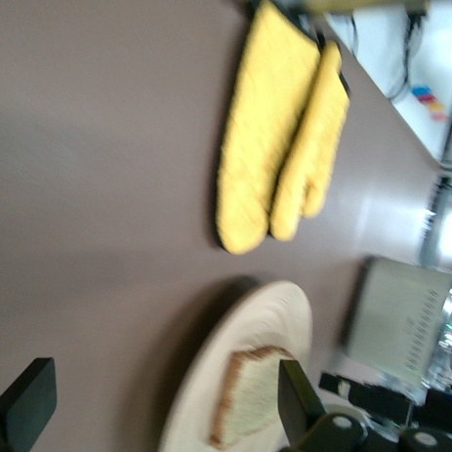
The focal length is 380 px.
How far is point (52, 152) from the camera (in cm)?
22.8
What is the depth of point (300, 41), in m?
0.369
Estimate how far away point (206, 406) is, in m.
0.421
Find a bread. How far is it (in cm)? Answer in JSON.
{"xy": [247, 409], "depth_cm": 47.0}
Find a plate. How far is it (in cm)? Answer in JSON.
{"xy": [272, 314], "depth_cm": 47.4}
